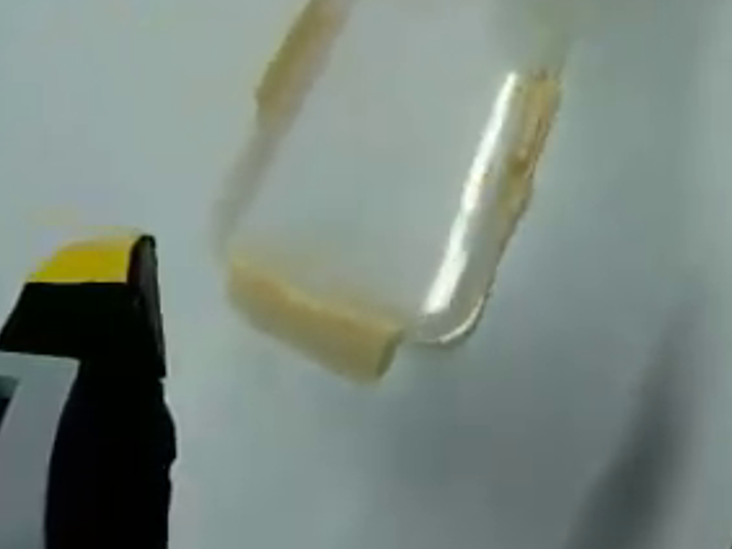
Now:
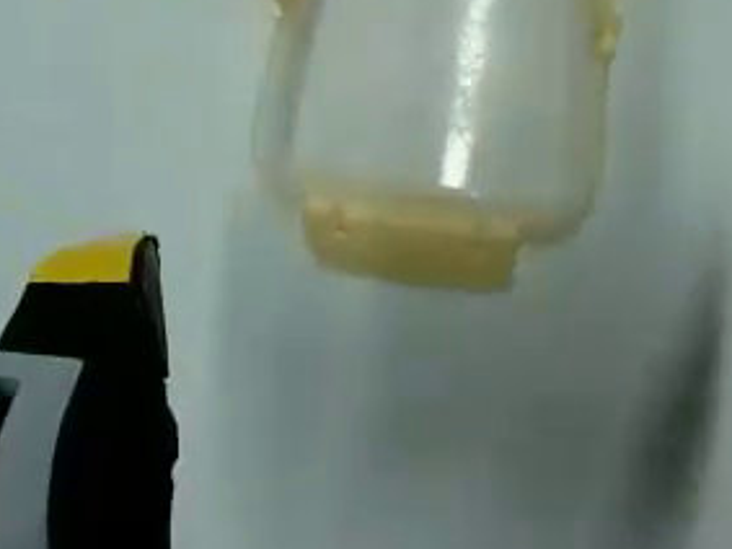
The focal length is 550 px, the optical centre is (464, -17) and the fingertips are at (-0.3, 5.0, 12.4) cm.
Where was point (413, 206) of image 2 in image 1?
[326, 292]
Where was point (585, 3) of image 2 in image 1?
[514, 161]
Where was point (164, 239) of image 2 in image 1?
[158, 240]
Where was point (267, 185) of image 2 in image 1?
[214, 248]
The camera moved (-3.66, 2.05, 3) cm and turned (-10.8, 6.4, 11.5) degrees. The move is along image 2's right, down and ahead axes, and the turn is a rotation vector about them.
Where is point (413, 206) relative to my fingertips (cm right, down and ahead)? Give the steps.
In image 1: (326, 292)
Lens distortion: too large to triangulate
Depth by eye ≈ 16.3 cm
Right of the camera ≈ -1.6 cm
Down from the camera ≈ 7.0 cm
Offset = (right, down, depth) − fingertips = (-1.6, 7.0, 16.3) − (-0.3, 5.0, 12.4) = (-1.3, 2.0, 3.9) cm
Is that point where the fingertips would close? no
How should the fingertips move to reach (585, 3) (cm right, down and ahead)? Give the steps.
In image 1: (514, 161)
Lens distortion: small
Without the rotation = (514, 161) rotated by (10.8, -6.4, -11.5) degrees = (475, 45)
Parallax in x = 475 − 585 = -110 px
Pixels from centre = 475 − 464 = 11 px
Depth = (focal length × move right − pixels from centre × move ahead) ÷ parallax = (550 × (-3.66) − 11 × 3) ÷ (-110) = (-2013 − 33) ÷ (-110) = -2046 ÷ (-110) = 18.6 cm
Right of the camera = (x − centre x) × depth ÷ focal length = (585 − 464) × 18.6 ÷ 550 = 4.1 cm
Down from the camera = (y − centre y) × depth ÷ focal length = (3 − (-17)) × 18.6 ÷ 550 = 0.7 cm
Offset = (right, down, depth) − fingertips = (4.1, 0.7, 18.6) − (-0.3, 5.0, 12.4) = (4.4, -4.3, 6.2) cm
Is that point where the fingertips would close? no
